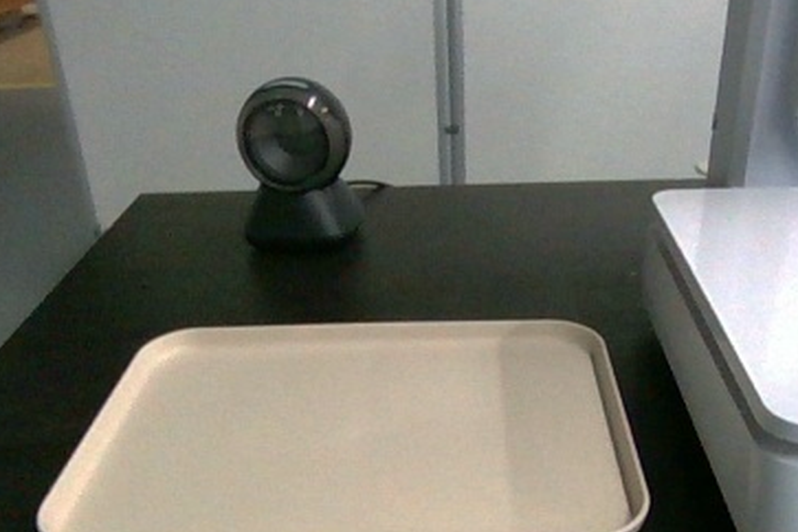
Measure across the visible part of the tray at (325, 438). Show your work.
Real size ≈ 30.3 cm
Opposite edges: (81, 443), (630, 434)
Apparent size = sqrt((630 - 81)^2 + (443 - 434)^2) = 549 px
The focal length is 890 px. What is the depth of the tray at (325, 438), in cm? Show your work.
Depth = focal length * real size / apparent size = 890 * 30.3 / 549 = 49.1 cm
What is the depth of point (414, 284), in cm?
68.1
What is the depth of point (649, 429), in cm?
50.3
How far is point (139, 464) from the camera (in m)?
0.49
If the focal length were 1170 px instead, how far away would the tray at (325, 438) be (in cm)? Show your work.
Depth = focal length * real size / apparent size = 1170 * 30.3 / 549 = 64.6 cm
